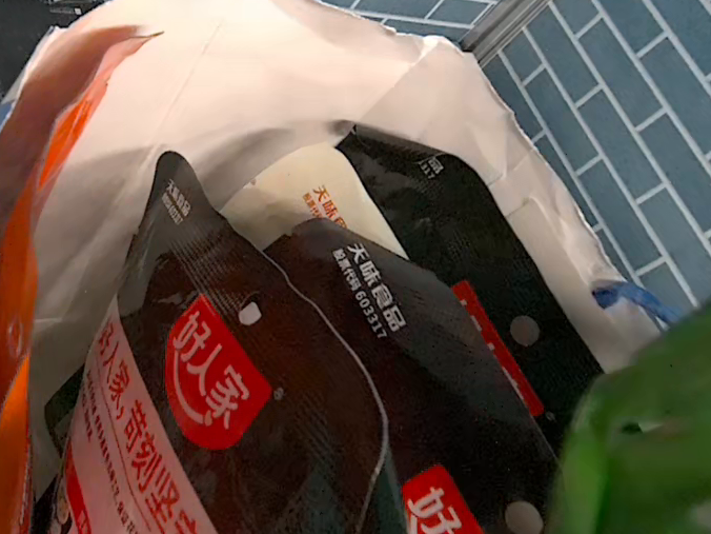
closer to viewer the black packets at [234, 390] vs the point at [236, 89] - The black packets at [234, 390].
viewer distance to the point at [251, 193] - 239 millimeters.
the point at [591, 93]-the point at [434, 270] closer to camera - The point at [434, 270].
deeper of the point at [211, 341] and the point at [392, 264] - The point at [392, 264].
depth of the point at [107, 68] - 179 millimeters.
